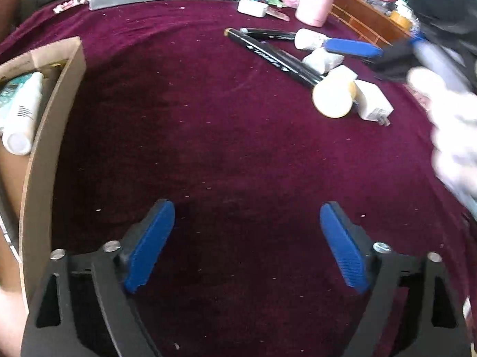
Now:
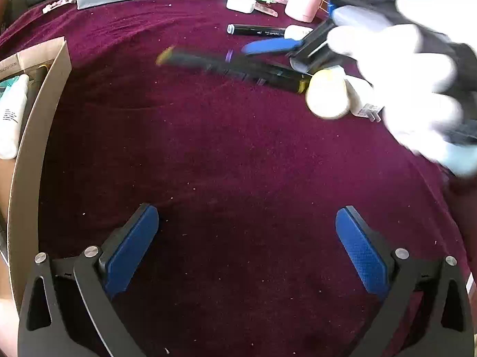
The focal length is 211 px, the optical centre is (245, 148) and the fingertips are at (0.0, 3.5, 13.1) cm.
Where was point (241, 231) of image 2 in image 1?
[255, 229]
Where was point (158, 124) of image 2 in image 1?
[173, 124]
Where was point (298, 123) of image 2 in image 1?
[310, 126]
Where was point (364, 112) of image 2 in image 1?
[373, 116]
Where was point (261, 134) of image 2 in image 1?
[273, 136]
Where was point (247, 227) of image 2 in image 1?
[261, 225]
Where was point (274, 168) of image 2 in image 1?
[287, 168]
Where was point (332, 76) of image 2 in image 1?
[339, 80]
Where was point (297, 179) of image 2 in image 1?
[309, 179]
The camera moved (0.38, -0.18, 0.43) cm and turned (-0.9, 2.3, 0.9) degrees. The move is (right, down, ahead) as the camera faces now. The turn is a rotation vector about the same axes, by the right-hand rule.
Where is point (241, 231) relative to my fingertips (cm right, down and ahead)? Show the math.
Same point in image 1: (255, 229)
Lens distortion: small
With the camera's turn undone = (255, 229) rotated by (0.9, -2.3, -0.9) degrees = (248, 225)
Disparity in x = 248 - 241 = 7 px, too small to triangulate
Depth by eye: about 11.5 cm
Right of the camera: about -0.2 cm
Down from the camera: about 4.8 cm
Offset = (right, down, depth) - fingertips = (-0.2, 4.8, 11.5) - (0.0, 3.5, 13.1) = (-0.2, 1.3, -1.6) cm
Between the fingers? yes
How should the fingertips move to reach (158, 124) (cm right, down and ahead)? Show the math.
Same point in image 1: (173, 124)
Lens distortion: small
With the camera's turn undone = (173, 124) rotated by (0.9, -2.3, -0.9) degrees = (163, 121)
Disparity in x = 163 - 158 = 5 px, too small to triangulate
Depth by eye: about 14.3 cm
Right of the camera: about -6.3 cm
Down from the camera: about -1.7 cm
Offset = (right, down, depth) - fingertips = (-6.3, -1.7, 14.3) - (0.0, 3.5, 13.1) = (-6.3, -5.2, 1.2) cm
Between the fingers? no
